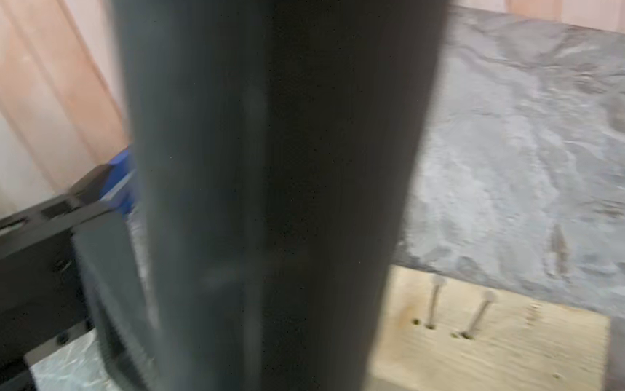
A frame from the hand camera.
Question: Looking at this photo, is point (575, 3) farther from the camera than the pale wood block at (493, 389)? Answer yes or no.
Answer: Yes.

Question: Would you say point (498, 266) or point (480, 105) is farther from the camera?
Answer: point (480, 105)

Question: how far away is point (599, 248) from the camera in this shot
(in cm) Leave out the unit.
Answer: 38.3

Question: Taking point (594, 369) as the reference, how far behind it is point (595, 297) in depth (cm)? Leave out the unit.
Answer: 7.2

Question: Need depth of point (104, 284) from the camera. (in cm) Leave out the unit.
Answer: 16.5

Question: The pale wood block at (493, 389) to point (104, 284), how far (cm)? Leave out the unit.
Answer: 22.4

